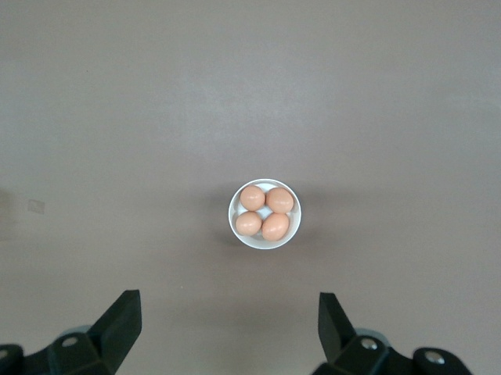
[request] How is the topmost egg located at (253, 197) positioned relative to the camera? Give its x, y, z in cm, where the axes are x right, y down, z forward.
[reply] (0.1, 1.4, 49.2)
